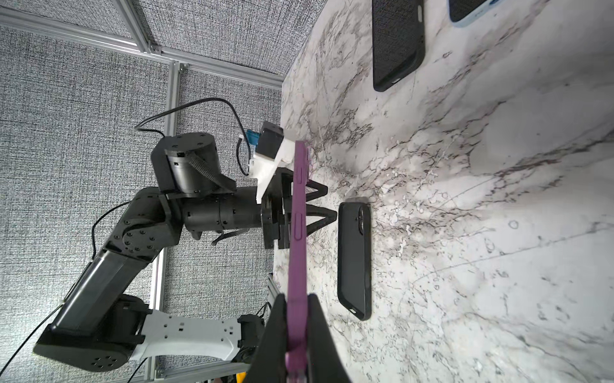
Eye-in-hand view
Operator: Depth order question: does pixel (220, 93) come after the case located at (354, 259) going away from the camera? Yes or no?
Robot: yes
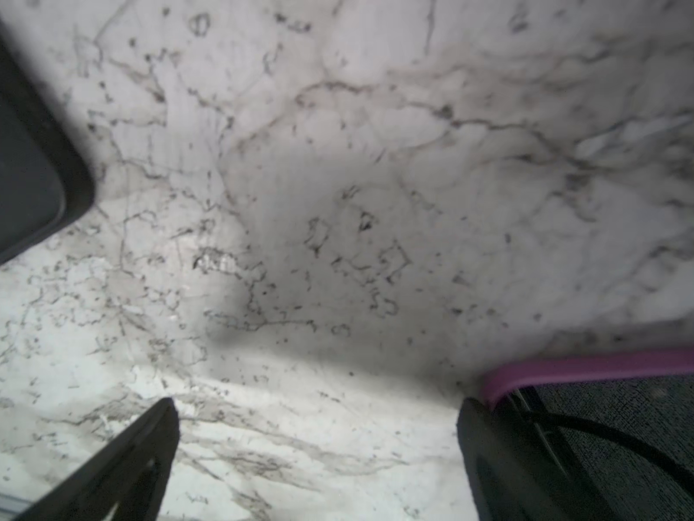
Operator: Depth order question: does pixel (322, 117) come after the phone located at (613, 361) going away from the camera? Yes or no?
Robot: no
